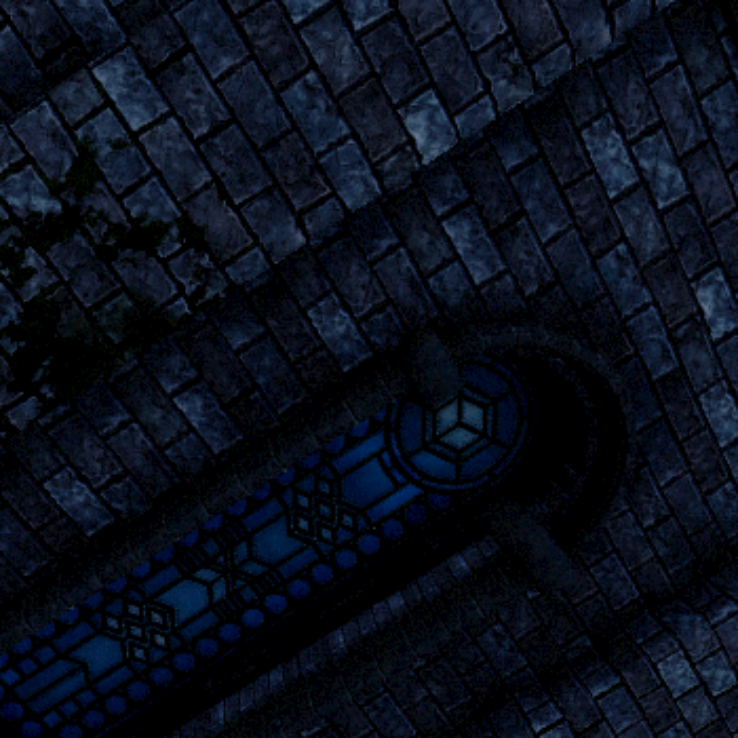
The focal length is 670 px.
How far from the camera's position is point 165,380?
10.2ft

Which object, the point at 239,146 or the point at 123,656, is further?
the point at 123,656

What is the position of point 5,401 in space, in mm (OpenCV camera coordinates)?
(-1525, 141, 2730)

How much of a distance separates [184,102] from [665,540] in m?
3.33

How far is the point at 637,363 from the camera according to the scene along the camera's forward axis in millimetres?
3566

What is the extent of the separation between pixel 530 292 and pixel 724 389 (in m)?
1.24

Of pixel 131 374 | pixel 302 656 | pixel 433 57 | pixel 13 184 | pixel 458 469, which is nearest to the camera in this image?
pixel 13 184

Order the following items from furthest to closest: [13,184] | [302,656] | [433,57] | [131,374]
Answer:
1. [302,656]
2. [131,374]
3. [433,57]
4. [13,184]

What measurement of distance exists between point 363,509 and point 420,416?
0.65 m

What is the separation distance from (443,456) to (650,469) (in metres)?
1.11

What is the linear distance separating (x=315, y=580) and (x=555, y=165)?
262 cm

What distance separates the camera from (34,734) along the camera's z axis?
3.86 m

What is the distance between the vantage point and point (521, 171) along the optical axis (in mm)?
3234

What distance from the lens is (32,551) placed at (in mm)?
3172

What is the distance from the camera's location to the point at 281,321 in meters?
3.17

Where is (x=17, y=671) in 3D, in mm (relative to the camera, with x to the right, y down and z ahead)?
(-2073, 1787, 3754)

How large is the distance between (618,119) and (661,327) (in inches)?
40.9

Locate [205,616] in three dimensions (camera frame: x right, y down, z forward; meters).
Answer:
(-0.98, 1.49, 3.90)

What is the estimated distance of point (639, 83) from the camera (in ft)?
10.7

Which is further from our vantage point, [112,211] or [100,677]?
[100,677]

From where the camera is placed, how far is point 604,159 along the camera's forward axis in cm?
330

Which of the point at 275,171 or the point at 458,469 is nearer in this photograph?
the point at 275,171

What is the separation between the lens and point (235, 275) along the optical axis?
2804 millimetres
